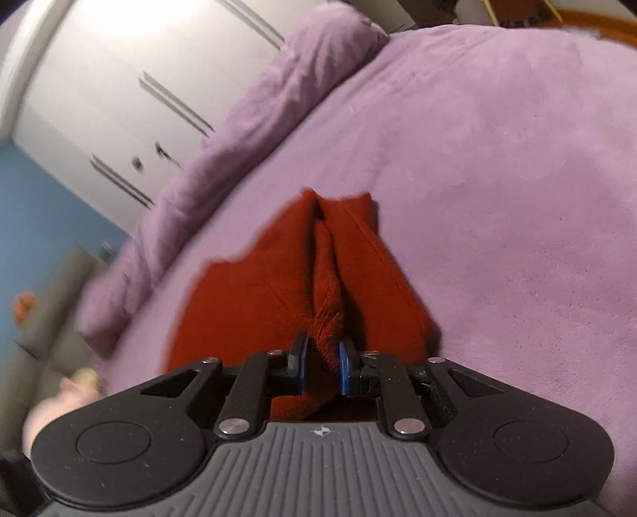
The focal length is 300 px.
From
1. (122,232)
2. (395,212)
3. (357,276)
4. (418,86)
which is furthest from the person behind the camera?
(122,232)

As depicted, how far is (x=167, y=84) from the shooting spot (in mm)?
1534

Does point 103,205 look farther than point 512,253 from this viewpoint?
Yes

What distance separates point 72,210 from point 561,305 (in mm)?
2806

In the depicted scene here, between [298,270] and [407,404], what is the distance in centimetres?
12.6

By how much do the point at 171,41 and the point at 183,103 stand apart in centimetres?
48.5

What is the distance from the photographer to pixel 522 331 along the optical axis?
0.359ft

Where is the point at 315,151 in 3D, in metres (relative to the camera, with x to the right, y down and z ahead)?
(-0.012, -0.187, 0.444)

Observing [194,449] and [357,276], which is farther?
[357,276]

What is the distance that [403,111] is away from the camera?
0.307m

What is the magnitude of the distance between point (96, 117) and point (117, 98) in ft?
0.813

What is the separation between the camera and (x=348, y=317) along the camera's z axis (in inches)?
6.27

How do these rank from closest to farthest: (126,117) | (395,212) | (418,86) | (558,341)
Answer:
(558,341) → (395,212) → (418,86) → (126,117)

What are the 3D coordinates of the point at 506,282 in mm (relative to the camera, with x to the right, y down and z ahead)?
(92, 7, 129)

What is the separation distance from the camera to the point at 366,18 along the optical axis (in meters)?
0.543

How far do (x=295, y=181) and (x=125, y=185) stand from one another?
222.7cm

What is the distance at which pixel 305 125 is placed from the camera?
23.44 inches

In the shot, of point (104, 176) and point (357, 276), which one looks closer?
point (357, 276)

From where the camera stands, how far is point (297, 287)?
0.171 meters

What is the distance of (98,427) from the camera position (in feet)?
0.145

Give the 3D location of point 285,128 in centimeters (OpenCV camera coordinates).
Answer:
(-9.2, -34.5, 66.5)

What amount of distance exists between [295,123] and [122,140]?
6.156 ft

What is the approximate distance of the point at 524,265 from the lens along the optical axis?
125 mm
